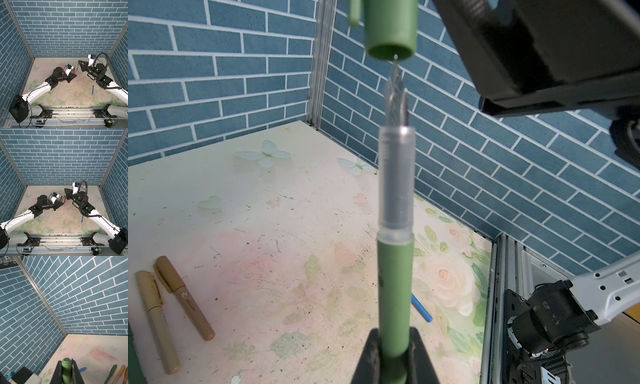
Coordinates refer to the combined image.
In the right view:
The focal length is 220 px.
Q: which one closer to camera, pixel (196, 369) or pixel (589, 261)?
A: pixel (196, 369)
Q: Can you measure the green pen @ (394, 285) to pixel (589, 261)? (in inches)
A: 31.6
Q: How far away from the viewer does the blue pen @ (422, 308) sit? (in inches)
A: 15.2
Q: How far from the camera would you say the green pen @ (394, 285) is? (in inches)
A: 2.7
Q: How far off is pixel (422, 245) from pixel (290, 294)? (in inches)
A: 11.8
Q: For this image, determine the depth of pixel (198, 207). (in inches)
A: 15.9
